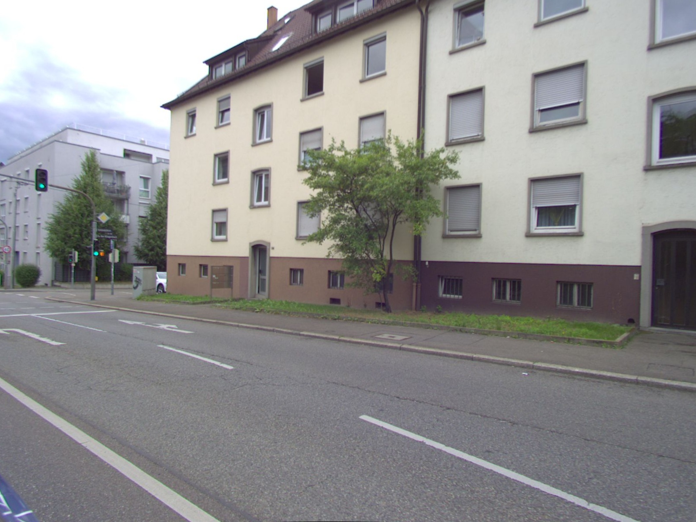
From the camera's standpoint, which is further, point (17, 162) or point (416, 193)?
point (17, 162)

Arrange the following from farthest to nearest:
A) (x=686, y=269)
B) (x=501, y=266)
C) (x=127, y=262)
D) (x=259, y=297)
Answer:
1. (x=127, y=262)
2. (x=259, y=297)
3. (x=501, y=266)
4. (x=686, y=269)

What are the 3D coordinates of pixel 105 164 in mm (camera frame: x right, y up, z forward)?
(-24233, 9343, 42485)

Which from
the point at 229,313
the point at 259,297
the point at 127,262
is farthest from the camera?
the point at 127,262

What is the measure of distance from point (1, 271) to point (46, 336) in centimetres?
4896

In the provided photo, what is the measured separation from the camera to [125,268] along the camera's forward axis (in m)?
39.7

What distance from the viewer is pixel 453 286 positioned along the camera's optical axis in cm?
1422

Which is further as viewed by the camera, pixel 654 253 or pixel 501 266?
pixel 501 266

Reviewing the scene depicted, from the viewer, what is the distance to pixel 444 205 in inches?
560

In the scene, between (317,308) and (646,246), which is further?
(317,308)

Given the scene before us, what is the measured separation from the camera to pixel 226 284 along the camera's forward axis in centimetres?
1984

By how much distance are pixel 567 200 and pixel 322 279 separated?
930cm

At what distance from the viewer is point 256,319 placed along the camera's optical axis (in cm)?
1378

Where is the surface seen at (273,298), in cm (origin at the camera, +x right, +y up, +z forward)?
(-338, -163, 1951)

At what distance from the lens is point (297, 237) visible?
1855cm

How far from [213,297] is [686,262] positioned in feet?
63.8

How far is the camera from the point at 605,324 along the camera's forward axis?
434 inches

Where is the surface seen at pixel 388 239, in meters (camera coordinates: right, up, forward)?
(1.43, 0.75, 15.63)

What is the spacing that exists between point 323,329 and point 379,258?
10.8ft

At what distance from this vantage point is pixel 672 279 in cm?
1069

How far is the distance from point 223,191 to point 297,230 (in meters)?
5.97

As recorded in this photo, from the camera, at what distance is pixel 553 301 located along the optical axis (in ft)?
39.7

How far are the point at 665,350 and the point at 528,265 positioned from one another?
15.2ft
